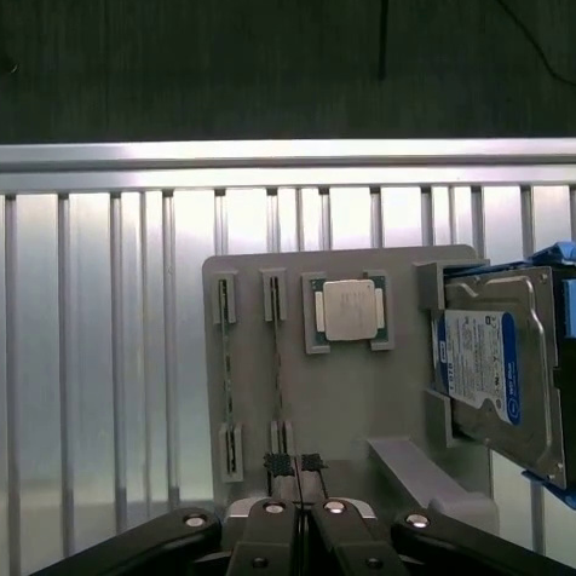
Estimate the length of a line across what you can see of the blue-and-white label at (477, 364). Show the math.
Actual size ≈ 5.6 cm
Edge pixels: (474, 311), (480, 406)
Size in pixels = √((480 − 474)² + (406 − 311)²) = 95 px
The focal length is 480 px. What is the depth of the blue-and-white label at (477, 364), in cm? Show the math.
Distance = focal length × actual size / size in pixels = 480 × 5.6 / 95 = 28.3 cm
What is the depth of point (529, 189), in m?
0.376
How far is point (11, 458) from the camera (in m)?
0.355
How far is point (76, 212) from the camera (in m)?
0.362
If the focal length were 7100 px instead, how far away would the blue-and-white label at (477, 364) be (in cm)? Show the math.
Distance = focal length × actual size / size in pixels = 7100 × 5.6 / 95 = 418.5 cm
